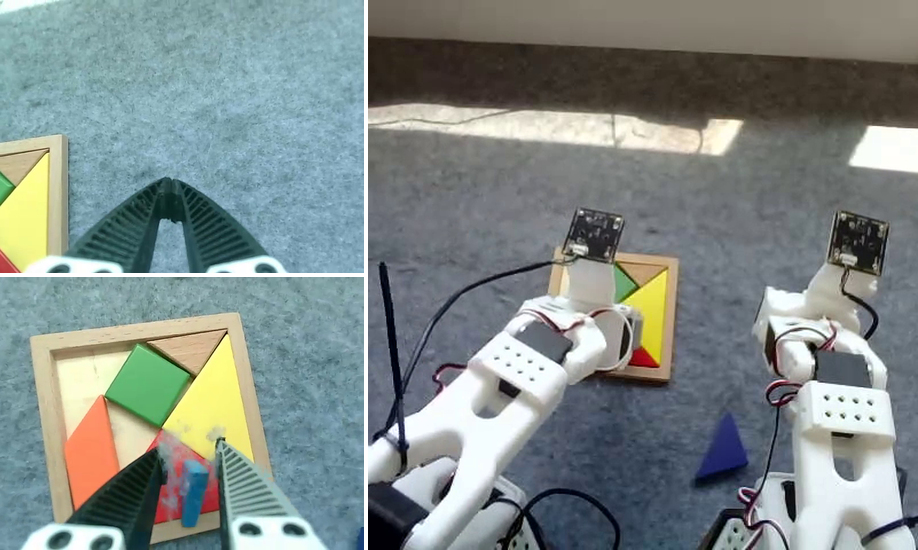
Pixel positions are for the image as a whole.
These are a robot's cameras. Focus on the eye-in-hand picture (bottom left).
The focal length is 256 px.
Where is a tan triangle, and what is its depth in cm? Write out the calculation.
Position in the image: (190, 347)
Endpoints: (186, 335), (192, 374)
Size in pixels = sqrt((192 - 186)**2 + (374 - 335)**2) = 39 px
Real size ~ 2.3 cm
Depth = focal length * real size / size in pixels = 256 * 2.3 / 39 = 15.1 cm
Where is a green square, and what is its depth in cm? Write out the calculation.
Position in the image: (148, 382)
Endpoints: (120, 369), (176, 403)
Size in pixels = sqrt((176 - 120)**2 + (403 - 369)**2) = 66 px
Real size ~ 3.6 cm
Depth = focal length * real size / size in pixels = 256 * 3.6 / 66 = 14.0 cm
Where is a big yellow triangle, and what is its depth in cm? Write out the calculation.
Position in the image: (213, 407)
Endpoints: (173, 410), (241, 397)
Size in pixels = sqrt((241 - 173)**2 + (410 - 397)**2) = 69 px
Real size ~ 4.1 cm
Depth = focal length * real size / size in pixels = 256 * 4.1 / 69 = 15.2 cm
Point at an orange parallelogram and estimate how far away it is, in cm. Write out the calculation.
Position in the image: (91, 448)
Endpoints: (65, 456), (115, 448)
Size in pixels = sqrt((115 - 65)**2 + (456 - 448)**2) = 51 px
Real size ~ 2.6 cm
Depth = focal length * real size / size in pixels = 256 * 2.6 / 51 = 13.1 cm
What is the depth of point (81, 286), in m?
0.16
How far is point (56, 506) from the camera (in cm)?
13.3
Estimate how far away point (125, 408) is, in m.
0.14
